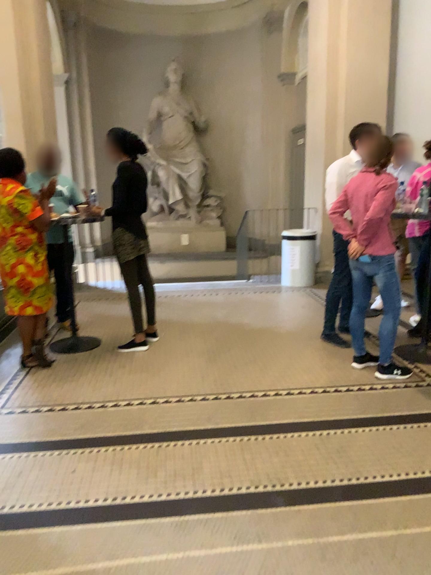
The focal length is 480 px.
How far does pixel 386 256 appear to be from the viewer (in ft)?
10.8

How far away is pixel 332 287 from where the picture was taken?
3.76 m

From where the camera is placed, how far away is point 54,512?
2.05 meters

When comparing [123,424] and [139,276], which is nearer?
[123,424]

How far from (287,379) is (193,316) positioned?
5.89 feet

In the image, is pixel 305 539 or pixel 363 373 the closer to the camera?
pixel 305 539

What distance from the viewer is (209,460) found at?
2.42 metres

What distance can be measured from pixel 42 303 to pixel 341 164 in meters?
2.53

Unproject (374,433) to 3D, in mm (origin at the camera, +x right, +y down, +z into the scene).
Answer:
(874, 814, 2633)

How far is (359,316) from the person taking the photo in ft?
11.4

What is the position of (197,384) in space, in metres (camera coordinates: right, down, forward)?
(-0.13, 0.69, 3.33)

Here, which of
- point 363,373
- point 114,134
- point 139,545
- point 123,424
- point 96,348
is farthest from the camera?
point 96,348

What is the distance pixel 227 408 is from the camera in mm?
2955

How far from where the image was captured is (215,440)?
2607 millimetres

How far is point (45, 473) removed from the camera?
7.60 ft

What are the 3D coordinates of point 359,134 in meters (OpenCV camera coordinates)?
(1.14, -1.20, 3.81)

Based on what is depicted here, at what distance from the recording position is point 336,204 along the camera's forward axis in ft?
11.3

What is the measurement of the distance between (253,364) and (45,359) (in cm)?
165

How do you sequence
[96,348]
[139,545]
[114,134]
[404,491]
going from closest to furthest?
[139,545] < [404,491] < [114,134] < [96,348]

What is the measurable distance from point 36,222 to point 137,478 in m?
2.04

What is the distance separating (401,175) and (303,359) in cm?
164

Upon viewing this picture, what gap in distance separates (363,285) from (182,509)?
6.76ft

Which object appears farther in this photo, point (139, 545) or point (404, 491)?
point (404, 491)
